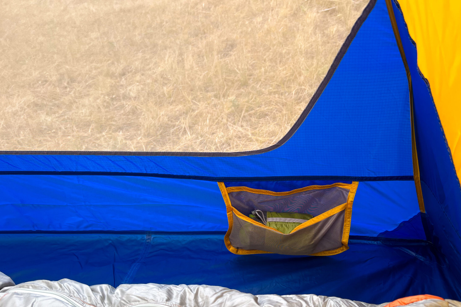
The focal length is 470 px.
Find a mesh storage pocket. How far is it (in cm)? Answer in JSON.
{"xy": [293, 200], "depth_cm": 105.5}
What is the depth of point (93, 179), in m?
1.102
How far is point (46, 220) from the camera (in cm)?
118.4
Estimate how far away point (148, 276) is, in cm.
105.6
